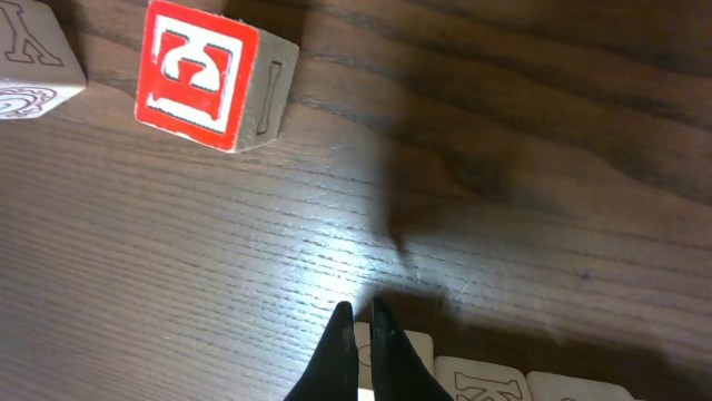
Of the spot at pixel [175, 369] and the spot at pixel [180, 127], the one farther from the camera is the spot at pixel [175, 369].
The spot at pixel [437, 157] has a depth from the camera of 11 cm.
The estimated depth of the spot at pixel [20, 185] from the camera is 14 cm.
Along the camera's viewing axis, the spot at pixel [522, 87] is 10 cm out.
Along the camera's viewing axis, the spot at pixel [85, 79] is 13 cm out.
